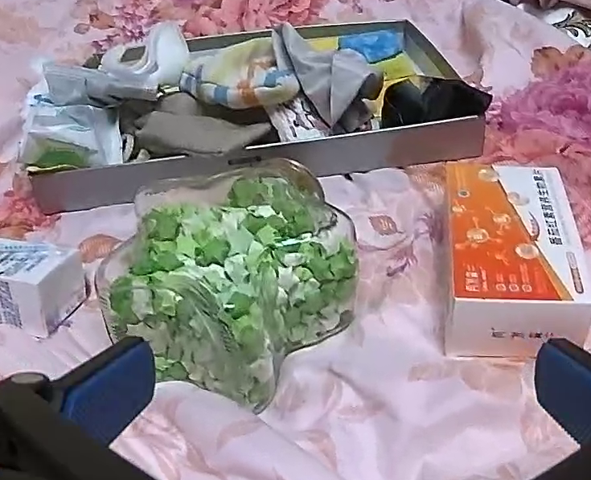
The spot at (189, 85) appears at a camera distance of 47.4 cm.
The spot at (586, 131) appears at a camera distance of 43.8 cm.
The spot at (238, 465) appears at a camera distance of 24.8 cm.
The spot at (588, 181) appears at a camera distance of 38.5 cm.
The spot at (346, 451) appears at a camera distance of 26.8 cm.
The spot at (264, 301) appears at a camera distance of 29.2 cm.
